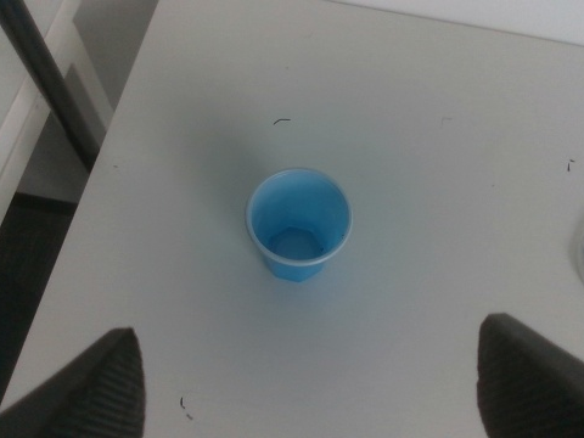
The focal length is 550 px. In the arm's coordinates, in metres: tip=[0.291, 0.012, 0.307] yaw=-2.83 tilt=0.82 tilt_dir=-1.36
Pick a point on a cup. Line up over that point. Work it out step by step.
Cup: at (298, 225)
Where the gripper would land: below the image
Gap right in the image ≈ 0.026 m
Gap up in the image ≈ 0.164 m
Image right, in the arm's axes = (cos(yaw), sin(yaw)) = (cos(-2.83), sin(-2.83)) = (-0.952, -0.307)
Image up, in the arm's axes = (-sin(yaw), cos(yaw)) = (0.307, -0.952)
Move = gap right × image right + gap up × image up = 0.026 × (-0.952, -0.307) + 0.164 × (0.307, -0.952) = (0.026, -0.164) m
New position = tip + move = (0.291, 0.012) + (0.026, -0.164) = (0.317, -0.152) m
Distance to move = √(0.026² + (-0.164)²) = 0.166 m
Lined up before the move (within 0.02 m)? 0.166 ≥ 0.02, so no
